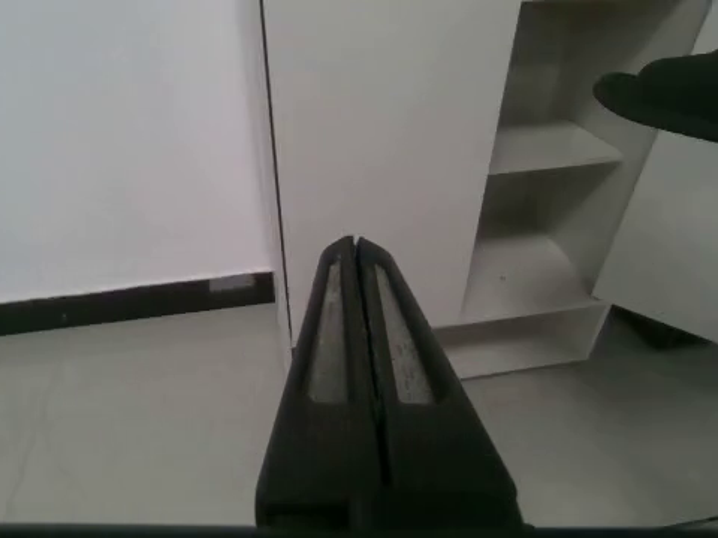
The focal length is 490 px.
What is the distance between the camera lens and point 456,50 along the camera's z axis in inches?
16.33

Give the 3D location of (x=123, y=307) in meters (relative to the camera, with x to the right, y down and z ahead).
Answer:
(-0.361, 0.058, 0.713)

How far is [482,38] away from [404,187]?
14.2 centimetres

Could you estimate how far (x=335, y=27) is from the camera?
0.380 metres

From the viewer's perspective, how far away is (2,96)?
534 mm

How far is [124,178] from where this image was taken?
0.621 m

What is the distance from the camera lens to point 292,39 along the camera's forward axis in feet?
1.230

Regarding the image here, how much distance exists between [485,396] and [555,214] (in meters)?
0.279

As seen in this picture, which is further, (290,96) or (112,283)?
(112,283)

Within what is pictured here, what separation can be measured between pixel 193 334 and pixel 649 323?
71.8 cm

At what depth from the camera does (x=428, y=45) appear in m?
0.407

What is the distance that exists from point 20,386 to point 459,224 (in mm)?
620

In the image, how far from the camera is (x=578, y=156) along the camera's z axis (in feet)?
1.951

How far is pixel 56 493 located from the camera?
531 millimetres

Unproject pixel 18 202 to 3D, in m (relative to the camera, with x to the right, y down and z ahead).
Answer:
(-0.449, -0.088, 0.601)

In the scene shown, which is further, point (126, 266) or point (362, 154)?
point (126, 266)

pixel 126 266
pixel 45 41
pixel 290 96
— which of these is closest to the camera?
pixel 290 96

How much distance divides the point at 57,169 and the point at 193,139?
0.179m

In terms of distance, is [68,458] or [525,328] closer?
[68,458]

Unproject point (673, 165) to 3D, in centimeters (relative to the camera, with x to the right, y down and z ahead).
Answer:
(32.3, -10.7, 53.2)

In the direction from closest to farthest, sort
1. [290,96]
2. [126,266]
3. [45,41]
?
[290,96] < [45,41] < [126,266]

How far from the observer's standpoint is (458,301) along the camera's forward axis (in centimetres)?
58.8

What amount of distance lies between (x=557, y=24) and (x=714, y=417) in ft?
1.848
